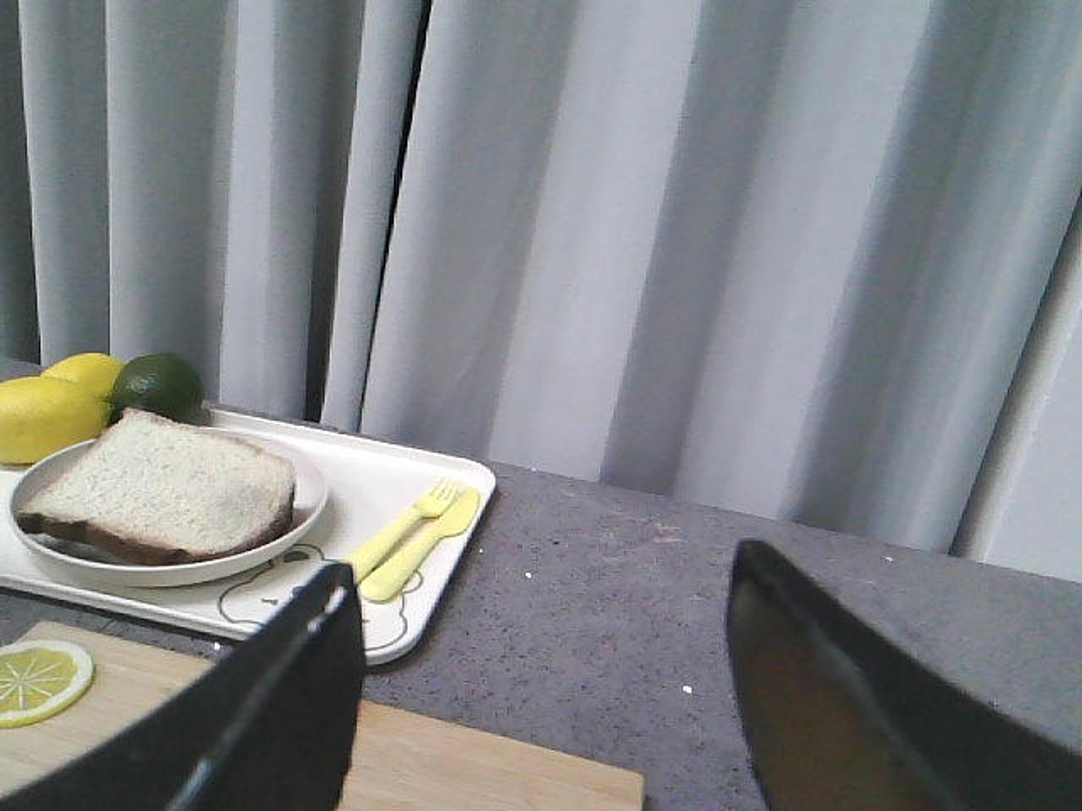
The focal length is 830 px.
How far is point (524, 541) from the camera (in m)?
0.615
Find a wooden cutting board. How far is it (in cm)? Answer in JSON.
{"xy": [415, 761], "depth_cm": 38.9}
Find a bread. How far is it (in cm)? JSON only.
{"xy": [163, 490], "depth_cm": 52.1}
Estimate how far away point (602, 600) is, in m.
0.560
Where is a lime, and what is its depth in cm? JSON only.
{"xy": [159, 384], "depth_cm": 64.9}
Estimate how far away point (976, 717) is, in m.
0.071
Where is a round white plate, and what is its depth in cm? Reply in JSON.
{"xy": [92, 565], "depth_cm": 47.1}
